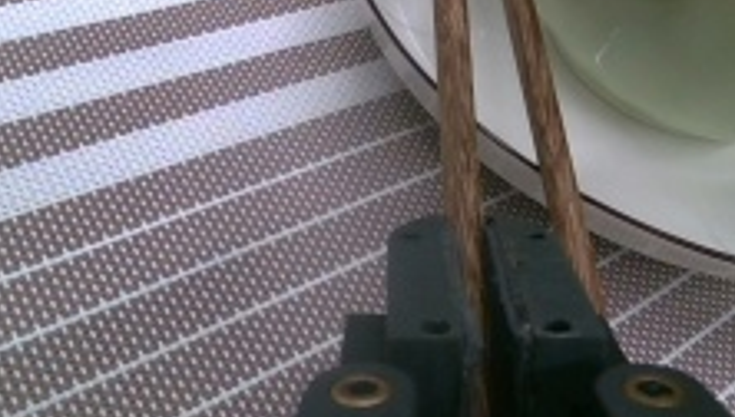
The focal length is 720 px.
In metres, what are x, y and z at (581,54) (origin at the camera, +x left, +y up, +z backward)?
(-0.050, 0.036, -0.167)

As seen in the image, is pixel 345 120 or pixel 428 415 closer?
pixel 428 415

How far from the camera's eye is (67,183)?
146 millimetres

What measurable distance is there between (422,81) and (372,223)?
0.04 metres

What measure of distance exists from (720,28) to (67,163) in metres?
0.13

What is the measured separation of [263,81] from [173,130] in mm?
26

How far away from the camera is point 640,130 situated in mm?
184

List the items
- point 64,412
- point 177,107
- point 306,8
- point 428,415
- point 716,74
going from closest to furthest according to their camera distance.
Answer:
1. point 428,415
2. point 64,412
3. point 716,74
4. point 177,107
5. point 306,8

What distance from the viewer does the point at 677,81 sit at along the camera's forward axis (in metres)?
0.15

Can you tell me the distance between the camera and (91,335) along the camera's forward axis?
13.0cm

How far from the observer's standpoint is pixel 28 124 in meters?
0.15

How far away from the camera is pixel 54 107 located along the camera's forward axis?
0.511ft

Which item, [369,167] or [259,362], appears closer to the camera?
[259,362]

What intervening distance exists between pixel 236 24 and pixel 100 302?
8.2cm

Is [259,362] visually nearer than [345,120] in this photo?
Yes

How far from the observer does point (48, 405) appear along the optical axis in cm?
12.1

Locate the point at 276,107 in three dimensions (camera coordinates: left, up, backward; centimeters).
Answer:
(2.1, 2.3, -17.0)

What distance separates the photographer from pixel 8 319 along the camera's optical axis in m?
0.13

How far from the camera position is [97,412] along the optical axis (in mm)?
122

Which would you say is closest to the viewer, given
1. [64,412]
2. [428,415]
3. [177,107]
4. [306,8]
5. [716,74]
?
[428,415]

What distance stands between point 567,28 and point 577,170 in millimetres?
34

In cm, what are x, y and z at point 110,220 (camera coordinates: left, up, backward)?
(5.0, -0.2, -14.4)
